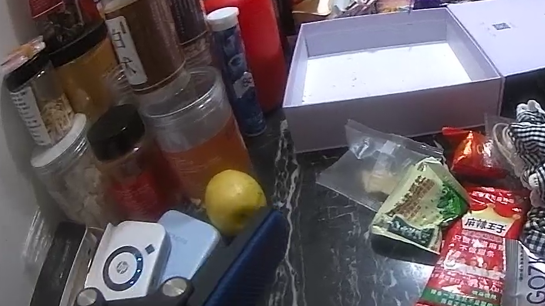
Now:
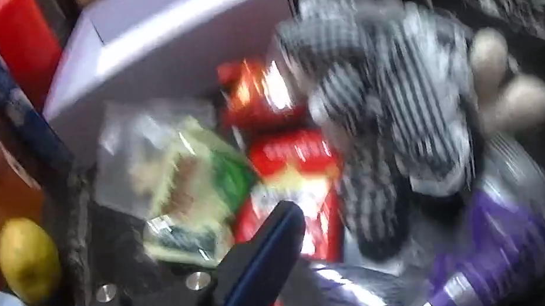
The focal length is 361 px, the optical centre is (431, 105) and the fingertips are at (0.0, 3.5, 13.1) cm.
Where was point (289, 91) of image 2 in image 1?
[497, 159]
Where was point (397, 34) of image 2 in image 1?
out of view
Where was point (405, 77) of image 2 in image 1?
out of view
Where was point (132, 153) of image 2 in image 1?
[377, 164]
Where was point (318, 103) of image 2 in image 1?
[534, 178]
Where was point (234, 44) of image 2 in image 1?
[451, 111]
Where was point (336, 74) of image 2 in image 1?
out of view
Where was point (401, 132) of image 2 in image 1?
out of view
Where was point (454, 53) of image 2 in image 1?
out of view
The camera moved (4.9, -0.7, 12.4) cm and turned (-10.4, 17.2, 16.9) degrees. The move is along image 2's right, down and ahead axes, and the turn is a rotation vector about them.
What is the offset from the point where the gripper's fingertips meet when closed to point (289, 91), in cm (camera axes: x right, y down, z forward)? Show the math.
In image 1: (497, 159)
Lens distortion: too large to triangulate
Estimated depth: about 19.9 cm
Right of the camera: about -8.3 cm
Down from the camera: about -0.8 cm
Offset = (right, down, depth) - fingertips = (-8.3, -0.8, 19.9) - (0.0, 3.5, 13.1) = (-8.3, -4.3, 6.8) cm
Between the fingers? no
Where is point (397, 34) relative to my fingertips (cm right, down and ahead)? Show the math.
In image 1: out of view, so can't triangulate
Estimated depth: about 14.7 cm
Right of the camera = (x - centre x) * depth / focal length = (397 - 431) * 14.7 / 361 = -1.4 cm
Down from the camera = (y - centre y) * depth / focal length = (34 - 105) * 14.7 / 361 = -2.9 cm
Offset = (right, down, depth) - fingertips = (-1.4, -2.9, 14.7) - (0.0, 3.5, 13.1) = (-1.4, -6.4, 1.6) cm
Between the fingers? no
